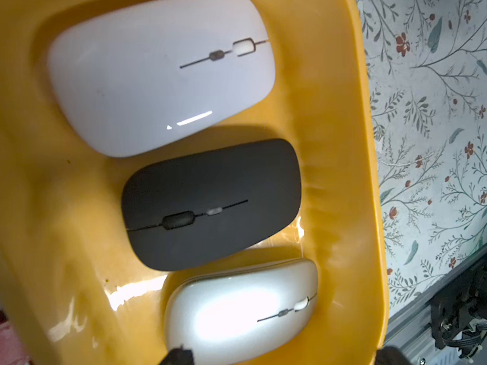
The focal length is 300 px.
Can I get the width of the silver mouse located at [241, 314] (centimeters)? Approximately 5.6 centimeters.
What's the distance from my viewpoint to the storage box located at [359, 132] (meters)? I'd say 0.162 meters.
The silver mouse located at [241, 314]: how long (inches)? I make the silver mouse located at [241, 314] about 4.1 inches.
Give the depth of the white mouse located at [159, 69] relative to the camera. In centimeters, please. Estimated at 13.4 centimeters.
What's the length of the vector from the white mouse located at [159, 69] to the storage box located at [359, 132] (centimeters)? Best guess: 10.3 centimeters.
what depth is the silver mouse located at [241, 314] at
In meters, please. About 0.179 meters.
